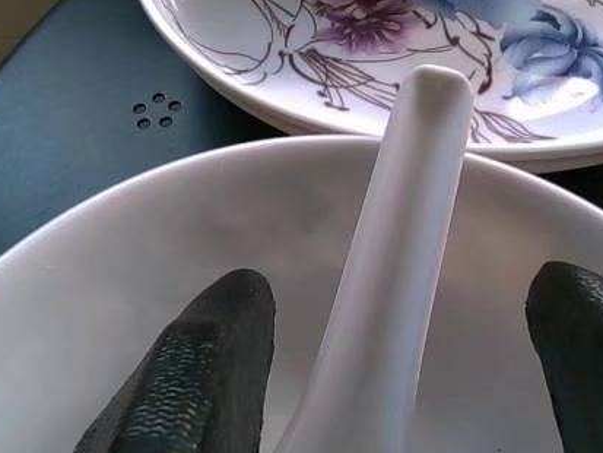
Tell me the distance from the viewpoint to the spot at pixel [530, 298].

about 10.4 cm

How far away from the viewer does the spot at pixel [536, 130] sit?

about 16.0 cm

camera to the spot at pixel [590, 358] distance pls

about 7.6 cm

